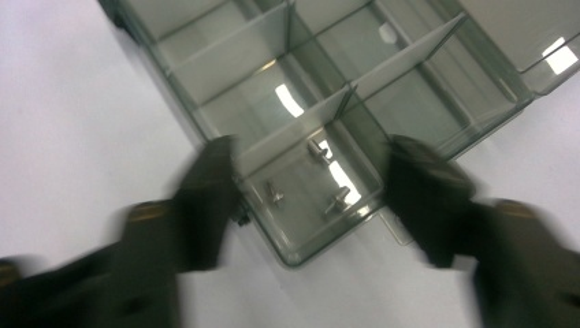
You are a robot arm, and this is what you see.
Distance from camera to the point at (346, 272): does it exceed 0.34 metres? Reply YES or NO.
NO.
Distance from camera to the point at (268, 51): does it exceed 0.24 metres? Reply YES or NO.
NO.
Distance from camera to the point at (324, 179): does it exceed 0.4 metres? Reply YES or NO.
NO.
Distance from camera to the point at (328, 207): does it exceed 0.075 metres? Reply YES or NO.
YES.
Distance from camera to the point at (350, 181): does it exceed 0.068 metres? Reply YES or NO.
YES.
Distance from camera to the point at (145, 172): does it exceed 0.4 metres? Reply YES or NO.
NO.
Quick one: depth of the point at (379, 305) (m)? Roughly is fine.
The camera is 0.15 metres from the point at (379, 305).
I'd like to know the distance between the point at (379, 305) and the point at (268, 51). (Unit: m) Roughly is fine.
Estimated: 0.15 metres.
